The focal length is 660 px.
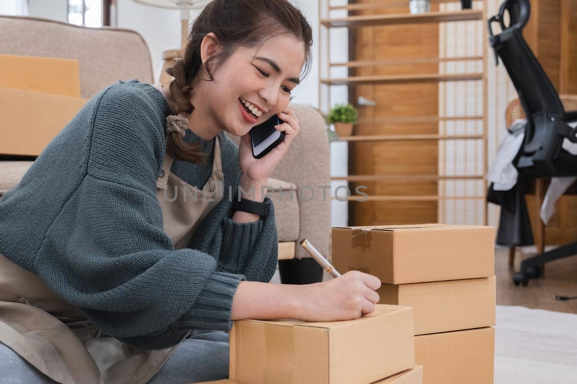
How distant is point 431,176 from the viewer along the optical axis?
4.15 metres

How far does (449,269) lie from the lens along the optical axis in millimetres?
1183

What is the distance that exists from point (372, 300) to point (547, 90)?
2.09 m

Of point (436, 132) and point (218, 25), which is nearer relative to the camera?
point (218, 25)

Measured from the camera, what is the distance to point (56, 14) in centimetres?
339

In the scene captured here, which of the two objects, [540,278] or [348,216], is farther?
[348,216]

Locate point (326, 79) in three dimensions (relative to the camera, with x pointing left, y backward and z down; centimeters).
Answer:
(-24, -417, -71)

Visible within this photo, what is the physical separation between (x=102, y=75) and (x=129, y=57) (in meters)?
0.11

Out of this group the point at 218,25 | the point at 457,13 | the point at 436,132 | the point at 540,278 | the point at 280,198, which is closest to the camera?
the point at 218,25

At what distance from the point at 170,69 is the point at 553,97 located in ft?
6.68

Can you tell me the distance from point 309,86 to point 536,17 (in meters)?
1.63

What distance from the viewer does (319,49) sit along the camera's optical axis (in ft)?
14.0

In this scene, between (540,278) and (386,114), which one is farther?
(386,114)

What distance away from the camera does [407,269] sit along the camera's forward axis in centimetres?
113

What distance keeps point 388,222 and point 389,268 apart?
3.73m

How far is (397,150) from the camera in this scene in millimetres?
4793

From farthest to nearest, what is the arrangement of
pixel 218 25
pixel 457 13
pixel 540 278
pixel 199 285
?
pixel 457 13 > pixel 540 278 > pixel 218 25 > pixel 199 285

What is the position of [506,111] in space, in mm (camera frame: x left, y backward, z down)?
(-1169, -3598, -434)

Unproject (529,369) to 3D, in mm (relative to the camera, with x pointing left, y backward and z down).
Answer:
(-495, -1381, 366)

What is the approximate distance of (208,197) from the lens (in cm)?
111

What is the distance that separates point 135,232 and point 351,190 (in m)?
3.87

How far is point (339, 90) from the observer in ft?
15.7

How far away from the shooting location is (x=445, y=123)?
182 inches
